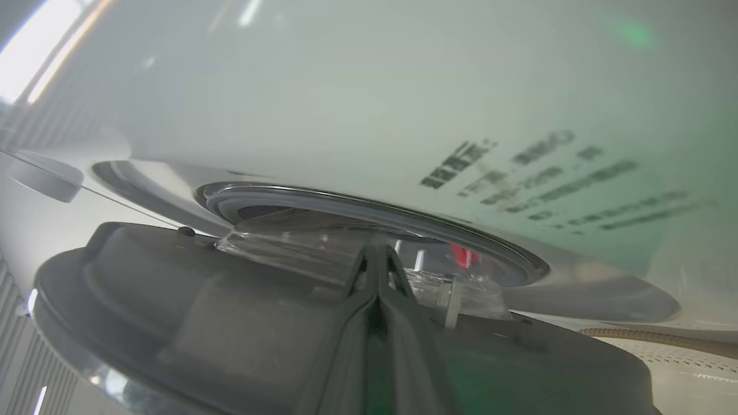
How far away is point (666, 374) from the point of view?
33.8cm

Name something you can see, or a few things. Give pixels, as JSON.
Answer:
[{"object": "door", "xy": [172, 300]}, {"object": "washing machine", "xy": [346, 86]}]

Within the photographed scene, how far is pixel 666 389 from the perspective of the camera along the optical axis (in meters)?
0.341
